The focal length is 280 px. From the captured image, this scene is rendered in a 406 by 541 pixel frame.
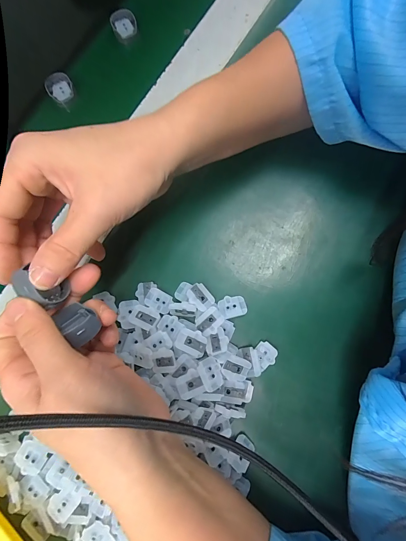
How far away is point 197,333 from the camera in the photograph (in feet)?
0.681

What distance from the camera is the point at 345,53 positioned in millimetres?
183

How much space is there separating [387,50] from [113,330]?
243mm

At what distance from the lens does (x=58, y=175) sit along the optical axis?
0.150 m

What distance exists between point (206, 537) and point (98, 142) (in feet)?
0.674

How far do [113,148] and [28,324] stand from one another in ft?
0.331

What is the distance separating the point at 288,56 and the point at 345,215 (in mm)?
128

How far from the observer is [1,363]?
0.154m

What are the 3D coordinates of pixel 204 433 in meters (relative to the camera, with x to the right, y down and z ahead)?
(0.001, 0.088, 0.154)

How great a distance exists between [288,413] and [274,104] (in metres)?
0.220

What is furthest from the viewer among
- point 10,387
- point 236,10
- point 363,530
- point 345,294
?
point 236,10

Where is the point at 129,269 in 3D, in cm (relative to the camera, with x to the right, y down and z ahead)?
(-6.3, -0.1, 24.4)

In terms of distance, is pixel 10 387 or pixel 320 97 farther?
pixel 320 97

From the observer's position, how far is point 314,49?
177 millimetres

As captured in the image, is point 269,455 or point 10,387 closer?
point 10,387

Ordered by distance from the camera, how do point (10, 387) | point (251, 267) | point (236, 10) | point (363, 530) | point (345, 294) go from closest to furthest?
point (10, 387) < point (363, 530) < point (345, 294) < point (251, 267) < point (236, 10)

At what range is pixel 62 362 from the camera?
13.5 centimetres

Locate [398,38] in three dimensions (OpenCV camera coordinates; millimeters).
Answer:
(117, -139, 170)

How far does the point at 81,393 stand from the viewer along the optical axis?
13.0cm

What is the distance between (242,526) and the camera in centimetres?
15.6

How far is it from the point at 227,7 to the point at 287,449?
1.329ft

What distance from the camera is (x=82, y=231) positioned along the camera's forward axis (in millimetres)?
148
